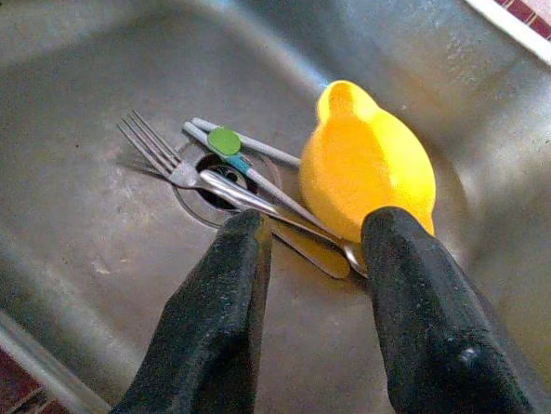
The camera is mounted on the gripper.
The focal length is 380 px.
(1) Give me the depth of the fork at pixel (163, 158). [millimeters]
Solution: 268 millimeters
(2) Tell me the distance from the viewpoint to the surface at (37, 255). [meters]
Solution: 0.215 meters
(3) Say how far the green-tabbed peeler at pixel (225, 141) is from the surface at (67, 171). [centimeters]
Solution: 10.8 centimeters
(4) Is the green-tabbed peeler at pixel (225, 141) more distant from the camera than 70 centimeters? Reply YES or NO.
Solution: NO
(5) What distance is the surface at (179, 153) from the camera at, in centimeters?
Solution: 27.5 centimeters
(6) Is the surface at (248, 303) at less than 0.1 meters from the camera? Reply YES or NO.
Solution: YES
